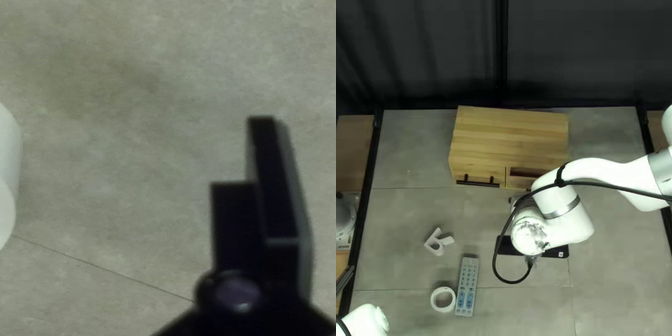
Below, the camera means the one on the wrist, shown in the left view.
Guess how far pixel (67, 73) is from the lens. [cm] 29.0 cm
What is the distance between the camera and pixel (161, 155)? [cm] 31.6 cm
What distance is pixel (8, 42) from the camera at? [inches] 11.0 in
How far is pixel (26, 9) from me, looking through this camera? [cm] 27.3 cm
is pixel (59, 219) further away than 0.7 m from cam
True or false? false
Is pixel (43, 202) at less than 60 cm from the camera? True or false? true
